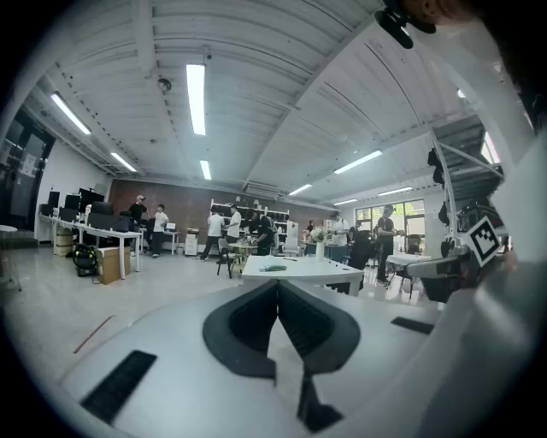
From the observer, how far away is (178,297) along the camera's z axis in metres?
1.379

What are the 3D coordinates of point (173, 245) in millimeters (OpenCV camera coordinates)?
(-3387, 888, 3570)

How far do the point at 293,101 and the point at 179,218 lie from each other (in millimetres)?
4973

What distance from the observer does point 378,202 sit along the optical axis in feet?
15.211

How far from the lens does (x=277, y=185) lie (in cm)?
499.1

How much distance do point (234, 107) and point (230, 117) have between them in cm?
25.4

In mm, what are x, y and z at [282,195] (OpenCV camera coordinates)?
(243, -951, 5339)

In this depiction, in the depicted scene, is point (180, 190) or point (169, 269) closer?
point (169, 269)

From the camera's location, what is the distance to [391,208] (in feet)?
7.852

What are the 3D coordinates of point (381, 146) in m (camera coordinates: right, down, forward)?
(2.177, -1.487, 2.044)

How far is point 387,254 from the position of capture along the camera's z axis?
212.8cm

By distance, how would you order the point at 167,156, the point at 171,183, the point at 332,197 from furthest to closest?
the point at 332,197
the point at 171,183
the point at 167,156

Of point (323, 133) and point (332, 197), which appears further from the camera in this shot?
point (332, 197)

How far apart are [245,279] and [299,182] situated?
4.419 m

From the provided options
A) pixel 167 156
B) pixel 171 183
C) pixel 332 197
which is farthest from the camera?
pixel 332 197

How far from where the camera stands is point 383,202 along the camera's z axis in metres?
4.504

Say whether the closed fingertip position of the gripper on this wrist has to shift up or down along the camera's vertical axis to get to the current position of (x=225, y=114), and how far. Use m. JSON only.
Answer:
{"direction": "up", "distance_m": 1.814}

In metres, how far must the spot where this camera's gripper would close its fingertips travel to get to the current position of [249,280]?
0.647

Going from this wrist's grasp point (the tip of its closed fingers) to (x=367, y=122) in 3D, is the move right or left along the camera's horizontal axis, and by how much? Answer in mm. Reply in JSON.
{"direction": "right", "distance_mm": 1571}

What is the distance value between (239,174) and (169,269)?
11.154 feet

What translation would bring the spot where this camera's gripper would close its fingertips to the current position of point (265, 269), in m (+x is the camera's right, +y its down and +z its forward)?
(-0.077, 0.258, 0.649)

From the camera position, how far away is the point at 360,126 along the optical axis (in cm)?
177.6

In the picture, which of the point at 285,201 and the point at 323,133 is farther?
the point at 285,201

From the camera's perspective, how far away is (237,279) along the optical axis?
8.094ft

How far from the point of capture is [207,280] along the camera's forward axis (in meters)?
2.194

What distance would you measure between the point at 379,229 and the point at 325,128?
2314 mm

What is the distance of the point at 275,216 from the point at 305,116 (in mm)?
3778
